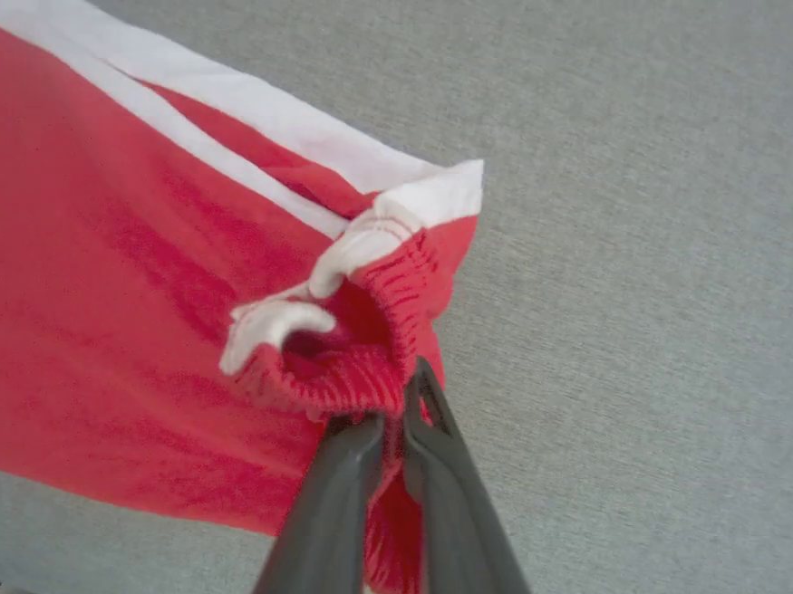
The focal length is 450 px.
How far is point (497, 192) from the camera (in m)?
0.181
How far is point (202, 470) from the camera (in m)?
0.177
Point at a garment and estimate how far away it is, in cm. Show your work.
Position in the image: (142, 265)
Endpoints: (66, 489), (218, 65)
Apparent span = sqrt((218 - 66)^2 + (489 - 65)^2) = 450 px
Actual span ≈ 18.2 cm
Distance = focal length * actual span / apparent span = 450 * 18.2 / 450 = 18.2 cm
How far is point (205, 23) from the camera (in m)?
0.175
